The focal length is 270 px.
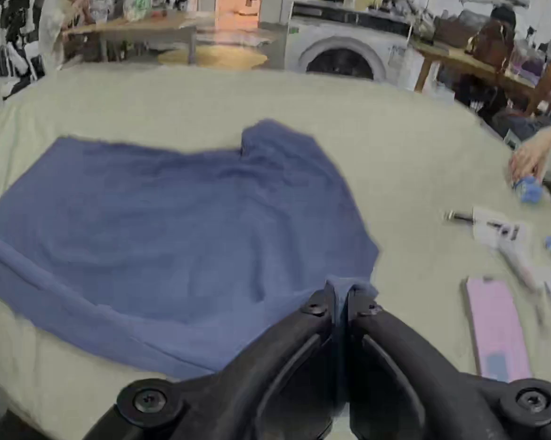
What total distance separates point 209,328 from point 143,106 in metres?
0.633

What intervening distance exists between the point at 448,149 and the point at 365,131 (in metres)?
0.219

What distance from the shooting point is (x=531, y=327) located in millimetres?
221

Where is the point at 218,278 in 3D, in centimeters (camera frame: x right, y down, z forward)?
(-6.7, 6.8, 30.5)

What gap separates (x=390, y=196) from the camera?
0.414 m

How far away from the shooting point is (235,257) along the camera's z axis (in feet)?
1.068

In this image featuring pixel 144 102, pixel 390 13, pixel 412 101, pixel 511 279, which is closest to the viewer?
pixel 511 279

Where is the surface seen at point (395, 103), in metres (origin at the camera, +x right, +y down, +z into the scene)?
(0.381, -0.376, 0.748)

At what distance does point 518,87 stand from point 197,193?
1539mm

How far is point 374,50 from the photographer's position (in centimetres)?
101.6

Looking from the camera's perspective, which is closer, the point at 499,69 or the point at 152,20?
the point at 499,69

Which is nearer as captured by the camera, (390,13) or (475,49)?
(475,49)

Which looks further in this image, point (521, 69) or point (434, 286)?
point (521, 69)

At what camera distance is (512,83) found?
2.762 ft

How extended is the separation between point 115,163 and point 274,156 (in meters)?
0.299

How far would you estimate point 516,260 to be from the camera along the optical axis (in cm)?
28.6

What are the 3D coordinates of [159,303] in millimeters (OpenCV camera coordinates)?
(-131, 94, 280)

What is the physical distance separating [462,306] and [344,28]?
121.9 centimetres

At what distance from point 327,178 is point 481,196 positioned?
318 mm

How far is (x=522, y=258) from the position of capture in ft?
0.922

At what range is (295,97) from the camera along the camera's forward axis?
71.4 centimetres

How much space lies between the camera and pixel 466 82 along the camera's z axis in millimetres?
1461

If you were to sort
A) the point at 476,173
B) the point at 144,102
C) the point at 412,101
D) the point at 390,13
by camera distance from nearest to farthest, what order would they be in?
the point at 476,173 → the point at 144,102 → the point at 412,101 → the point at 390,13
